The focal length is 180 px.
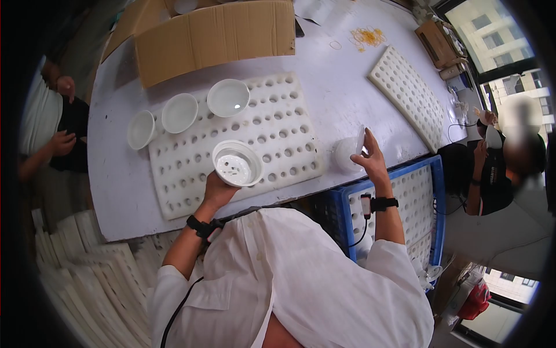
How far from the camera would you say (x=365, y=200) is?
1.467ft

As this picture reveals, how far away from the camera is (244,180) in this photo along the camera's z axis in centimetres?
38.7

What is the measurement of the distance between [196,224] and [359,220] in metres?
0.534

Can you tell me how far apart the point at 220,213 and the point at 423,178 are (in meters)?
0.883

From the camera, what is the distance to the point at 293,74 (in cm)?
54.8

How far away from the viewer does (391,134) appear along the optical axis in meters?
0.672

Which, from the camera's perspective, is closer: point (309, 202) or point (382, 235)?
point (382, 235)

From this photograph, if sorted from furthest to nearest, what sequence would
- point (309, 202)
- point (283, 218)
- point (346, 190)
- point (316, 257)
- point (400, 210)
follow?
point (309, 202) → point (400, 210) → point (346, 190) → point (283, 218) → point (316, 257)

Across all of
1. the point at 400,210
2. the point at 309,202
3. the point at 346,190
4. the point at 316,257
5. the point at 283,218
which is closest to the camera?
the point at 316,257

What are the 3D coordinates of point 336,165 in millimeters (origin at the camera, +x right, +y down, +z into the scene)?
(168, -29, 606)

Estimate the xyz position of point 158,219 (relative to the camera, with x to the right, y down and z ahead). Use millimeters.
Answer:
(-447, 159, 483)

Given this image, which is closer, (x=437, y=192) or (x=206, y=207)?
(x=206, y=207)

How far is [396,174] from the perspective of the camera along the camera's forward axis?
55.8 cm

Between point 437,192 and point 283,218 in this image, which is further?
point 437,192

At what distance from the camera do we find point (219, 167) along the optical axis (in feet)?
1.179

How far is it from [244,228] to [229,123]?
344 mm

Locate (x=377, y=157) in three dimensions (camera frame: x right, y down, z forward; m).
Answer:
(0.232, -0.041, 0.421)

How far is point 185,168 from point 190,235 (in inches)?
9.61

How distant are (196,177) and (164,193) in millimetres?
131

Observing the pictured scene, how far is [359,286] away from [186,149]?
553 mm

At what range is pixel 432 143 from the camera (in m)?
0.688

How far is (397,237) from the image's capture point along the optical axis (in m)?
0.356

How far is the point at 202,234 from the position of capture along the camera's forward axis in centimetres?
35.6
